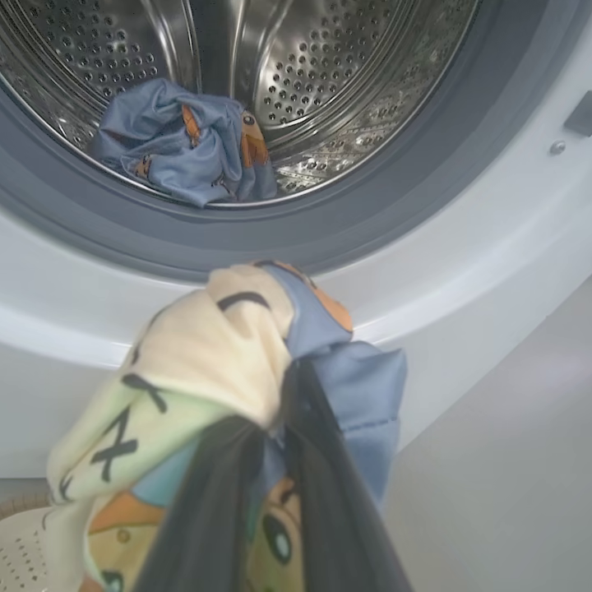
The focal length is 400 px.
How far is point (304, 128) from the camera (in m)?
0.559
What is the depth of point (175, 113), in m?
0.295
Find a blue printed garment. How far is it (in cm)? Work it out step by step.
Location: (178, 138)
Endpoints: (104, 116), (273, 172)
Apparent size = sqrt((273 - 104)^2 + (172 - 116)^2) = 178 px
Real size ≈ 13.9 cm
Distance = focal length * real size / apparent size = 400 * 13.9 / 178 = 31.2 cm
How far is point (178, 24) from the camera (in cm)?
45.2
